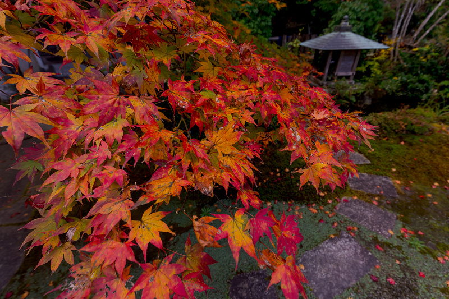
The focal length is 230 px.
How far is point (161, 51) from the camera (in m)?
0.89
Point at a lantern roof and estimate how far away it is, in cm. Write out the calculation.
Location: (342, 40)
Edges: (301, 42), (388, 47)
Size in pixels = √((388 - 301)² + (47 - 42)²) = 87 px
Actual size ≈ 111.1 cm
Depth = focal length × actual size / size in pixels = 230 × 111.1 / 87 = 293.7 cm
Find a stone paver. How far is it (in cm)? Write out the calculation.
Location: (367, 215)
Edges: (338, 203), (393, 226)
Size in pixels = √((393 - 338)² + (226 - 203)²) = 60 px
Actual size ≈ 37.8 cm
Depth = focal length × actual size / size in pixels = 230 × 37.8 / 60 = 144.9 cm
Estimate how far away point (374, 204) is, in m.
1.53
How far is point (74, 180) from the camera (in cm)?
81.9
